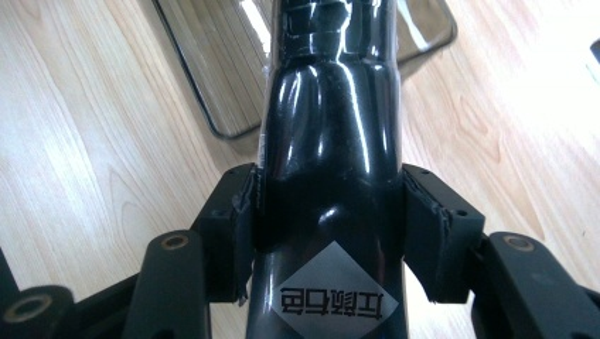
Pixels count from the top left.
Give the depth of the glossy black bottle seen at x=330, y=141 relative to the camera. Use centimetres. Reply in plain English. It's about 8.2 centimeters away.
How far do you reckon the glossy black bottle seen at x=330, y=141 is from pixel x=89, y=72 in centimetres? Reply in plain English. About 25.5 centimeters.
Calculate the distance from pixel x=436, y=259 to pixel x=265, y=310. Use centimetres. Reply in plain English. approx 4.6 centimeters
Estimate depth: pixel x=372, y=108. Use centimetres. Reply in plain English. Around 8.4 centimeters.
